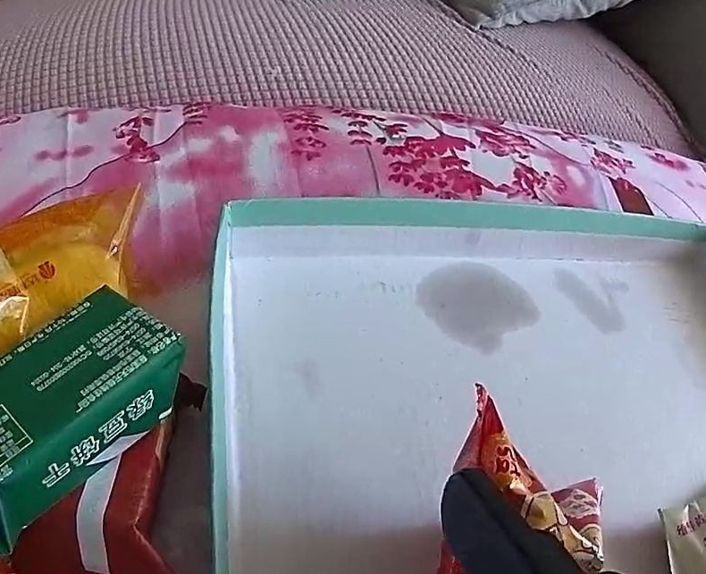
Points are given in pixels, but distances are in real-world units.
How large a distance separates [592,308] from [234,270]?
172 mm

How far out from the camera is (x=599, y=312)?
25.2 cm

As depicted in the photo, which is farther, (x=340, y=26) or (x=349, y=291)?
(x=340, y=26)

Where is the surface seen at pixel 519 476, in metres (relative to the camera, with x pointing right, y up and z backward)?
(0.046, -0.048, -0.134)

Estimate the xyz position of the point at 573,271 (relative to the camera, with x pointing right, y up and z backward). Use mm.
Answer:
(115, 9, -267)

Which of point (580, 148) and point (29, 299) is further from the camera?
point (580, 148)

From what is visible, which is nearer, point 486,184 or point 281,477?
point 281,477

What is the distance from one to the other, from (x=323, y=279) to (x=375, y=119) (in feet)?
0.448

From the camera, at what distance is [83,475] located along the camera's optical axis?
0.419 ft

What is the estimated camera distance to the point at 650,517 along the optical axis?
0.608 ft

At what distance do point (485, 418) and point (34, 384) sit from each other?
0.401 feet

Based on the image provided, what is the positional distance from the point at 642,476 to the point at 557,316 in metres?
0.083

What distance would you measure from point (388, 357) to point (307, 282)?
0.047 m

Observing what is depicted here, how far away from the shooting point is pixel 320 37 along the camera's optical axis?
38.7 cm

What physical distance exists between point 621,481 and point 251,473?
5.79 inches

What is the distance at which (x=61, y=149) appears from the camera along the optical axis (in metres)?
0.264

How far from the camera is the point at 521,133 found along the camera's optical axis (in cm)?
34.6

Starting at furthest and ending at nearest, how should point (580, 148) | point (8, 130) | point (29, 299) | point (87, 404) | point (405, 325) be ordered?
point (580, 148) → point (8, 130) → point (405, 325) → point (29, 299) → point (87, 404)

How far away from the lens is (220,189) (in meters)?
0.261

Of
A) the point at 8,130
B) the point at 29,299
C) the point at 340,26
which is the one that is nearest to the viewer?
the point at 29,299

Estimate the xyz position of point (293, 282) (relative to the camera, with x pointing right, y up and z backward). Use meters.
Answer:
(-0.025, 0.002, -0.228)

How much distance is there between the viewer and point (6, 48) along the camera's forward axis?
0.349 meters

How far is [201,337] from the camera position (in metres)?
0.205
